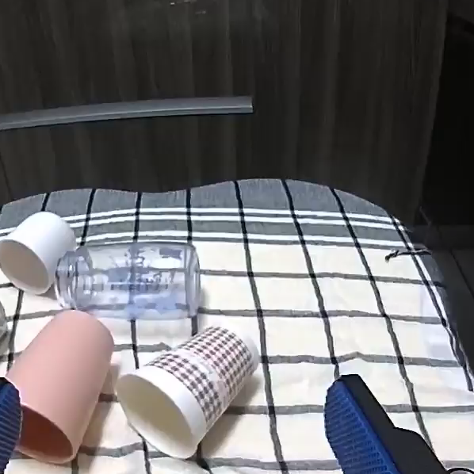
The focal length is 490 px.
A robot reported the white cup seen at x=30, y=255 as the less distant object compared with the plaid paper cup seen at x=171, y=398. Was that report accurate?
No
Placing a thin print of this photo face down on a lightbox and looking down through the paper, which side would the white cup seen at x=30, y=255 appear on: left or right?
Right
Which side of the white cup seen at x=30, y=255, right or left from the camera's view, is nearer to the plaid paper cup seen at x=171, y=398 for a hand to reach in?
Right
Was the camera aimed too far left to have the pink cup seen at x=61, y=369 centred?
No
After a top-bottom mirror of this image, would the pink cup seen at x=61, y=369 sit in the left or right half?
Left
